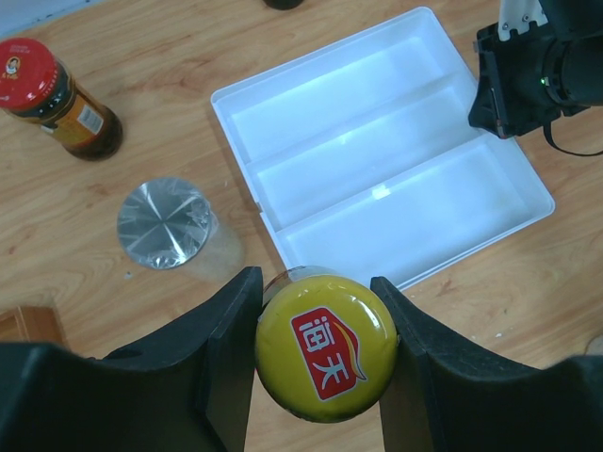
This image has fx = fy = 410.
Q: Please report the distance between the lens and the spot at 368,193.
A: 450 mm
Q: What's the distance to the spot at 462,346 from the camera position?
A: 81 mm
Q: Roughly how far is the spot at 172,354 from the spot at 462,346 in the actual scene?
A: 56 mm
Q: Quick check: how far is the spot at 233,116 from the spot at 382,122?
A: 174 mm
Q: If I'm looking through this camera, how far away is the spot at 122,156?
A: 478 mm
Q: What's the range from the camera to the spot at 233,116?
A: 480 mm
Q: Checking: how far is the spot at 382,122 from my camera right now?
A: 469 mm
